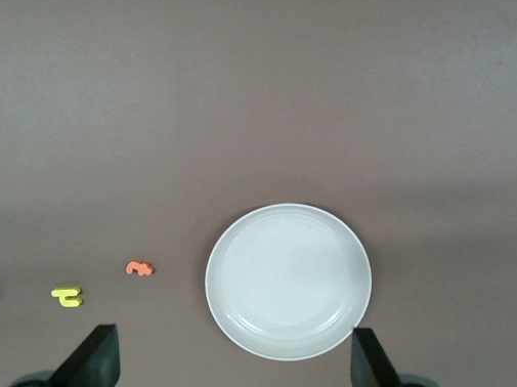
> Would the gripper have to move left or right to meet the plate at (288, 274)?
Right
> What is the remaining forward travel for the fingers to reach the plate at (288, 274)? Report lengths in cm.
31.9 centimetres
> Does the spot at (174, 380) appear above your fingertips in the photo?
No
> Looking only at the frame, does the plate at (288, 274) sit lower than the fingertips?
No
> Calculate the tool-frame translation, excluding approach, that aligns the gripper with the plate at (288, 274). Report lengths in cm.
Right by 4.3 centimetres, then down by 8.0 centimetres
